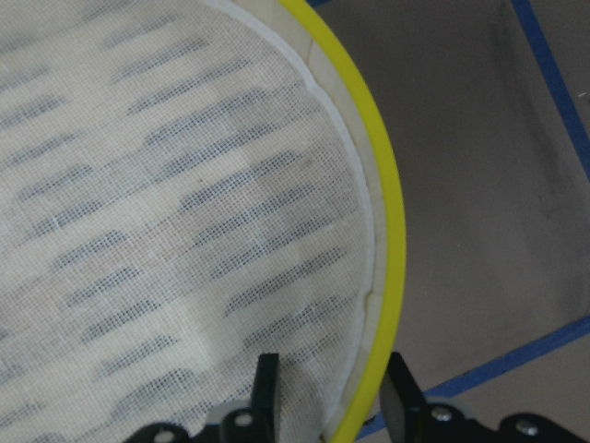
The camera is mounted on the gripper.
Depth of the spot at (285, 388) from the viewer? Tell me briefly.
The camera is separated from the spot at (285, 388) by 17 cm.
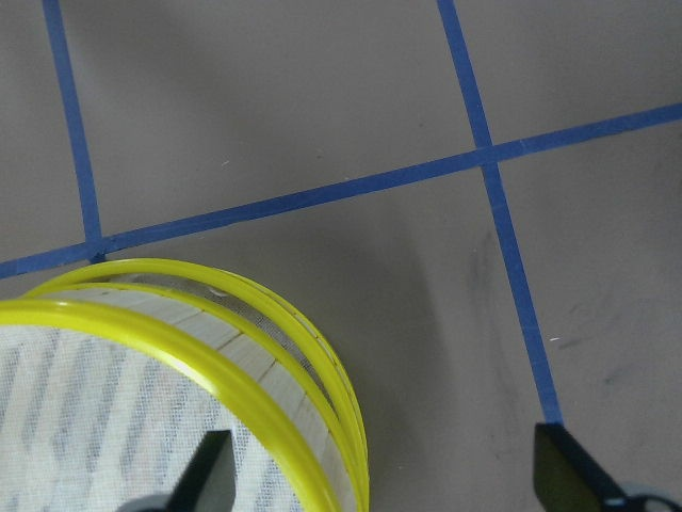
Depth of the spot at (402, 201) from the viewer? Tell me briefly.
The camera is separated from the spot at (402, 201) by 29 cm.
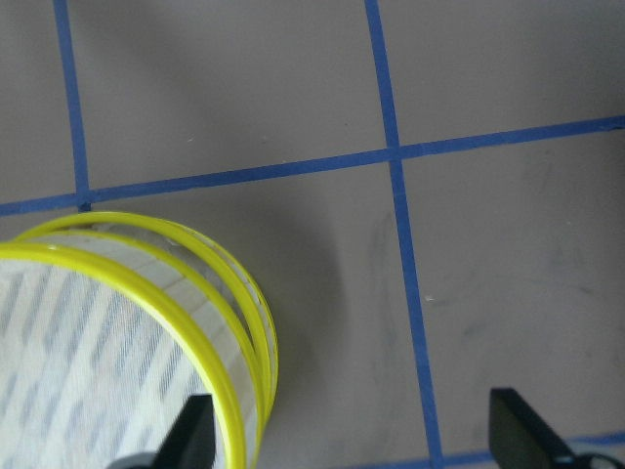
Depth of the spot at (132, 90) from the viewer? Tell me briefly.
The camera is separated from the spot at (132, 90) by 35 cm.
